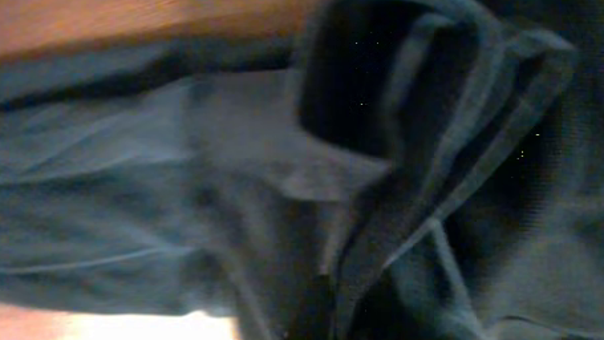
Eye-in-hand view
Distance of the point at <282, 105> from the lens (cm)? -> The depth is 18.3 centimetres.
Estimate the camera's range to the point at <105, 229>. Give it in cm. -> The camera is 23.5 centimetres from the point at <105, 229>.
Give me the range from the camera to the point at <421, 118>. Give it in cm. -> I'd say 16.4 centimetres.
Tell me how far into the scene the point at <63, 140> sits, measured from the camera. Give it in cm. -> Somewhere near 22.3 centimetres.
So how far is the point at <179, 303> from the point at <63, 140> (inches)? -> I get 4.2 inches.
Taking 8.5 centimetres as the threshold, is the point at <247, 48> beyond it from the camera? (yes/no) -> yes
